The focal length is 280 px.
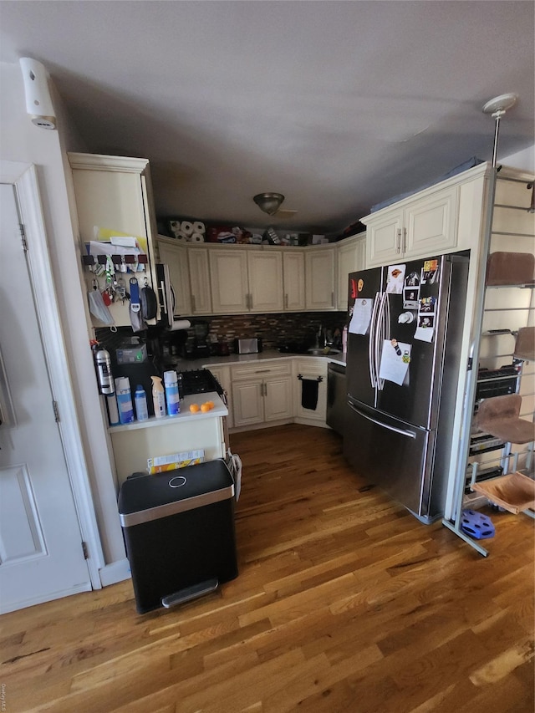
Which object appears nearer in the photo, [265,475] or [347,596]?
[347,596]

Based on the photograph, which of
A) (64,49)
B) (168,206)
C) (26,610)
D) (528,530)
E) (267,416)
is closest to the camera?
(64,49)

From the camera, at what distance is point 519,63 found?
3.79 feet

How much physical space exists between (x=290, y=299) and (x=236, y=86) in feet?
7.72

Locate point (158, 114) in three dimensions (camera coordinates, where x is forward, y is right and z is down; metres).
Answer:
(1.42, -0.55, -1.22)

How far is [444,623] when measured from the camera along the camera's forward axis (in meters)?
1.29

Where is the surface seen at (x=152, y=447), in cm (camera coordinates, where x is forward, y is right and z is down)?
(154, -63, 50)

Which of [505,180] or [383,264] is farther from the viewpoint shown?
[383,264]

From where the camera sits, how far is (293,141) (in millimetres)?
1686

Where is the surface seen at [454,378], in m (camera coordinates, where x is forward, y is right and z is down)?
(1.72, 1.14, 0.13)

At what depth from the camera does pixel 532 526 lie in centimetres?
182

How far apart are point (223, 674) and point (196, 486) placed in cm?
71

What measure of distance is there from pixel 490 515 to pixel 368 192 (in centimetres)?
269

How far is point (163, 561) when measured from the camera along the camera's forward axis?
53.2 inches

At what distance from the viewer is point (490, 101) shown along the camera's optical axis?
4.45 feet

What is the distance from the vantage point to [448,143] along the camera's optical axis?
176 cm

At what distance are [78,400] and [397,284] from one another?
1914 millimetres

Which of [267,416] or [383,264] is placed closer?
[383,264]

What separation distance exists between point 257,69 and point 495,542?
2762 millimetres

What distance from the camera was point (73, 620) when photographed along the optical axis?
135 centimetres

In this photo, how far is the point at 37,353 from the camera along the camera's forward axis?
4.15 feet

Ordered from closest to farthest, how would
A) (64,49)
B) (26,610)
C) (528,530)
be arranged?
(64,49)
(26,610)
(528,530)

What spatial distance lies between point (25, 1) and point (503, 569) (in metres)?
3.09
